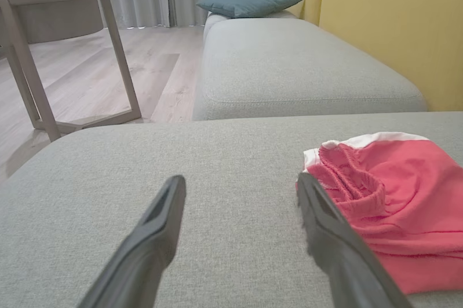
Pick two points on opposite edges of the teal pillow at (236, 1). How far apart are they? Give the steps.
Real span ≈ 61.5 cm
Opposite edges: (199, 1), (300, 1)
Apparent span = 300 − 199 = 101 px
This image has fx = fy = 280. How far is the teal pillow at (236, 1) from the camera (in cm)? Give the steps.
Depth = focal length × real span ÷ apparent span = 280 × 61.5 ÷ 101 = 170.5 cm
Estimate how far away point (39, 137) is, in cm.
117.6
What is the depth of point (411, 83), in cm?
71.5
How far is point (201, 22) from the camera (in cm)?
345.0
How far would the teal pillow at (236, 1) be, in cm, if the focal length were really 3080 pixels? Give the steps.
Depth = focal length × real span ÷ apparent span = 3080 × 61.5 ÷ 101 = 1875.4 cm
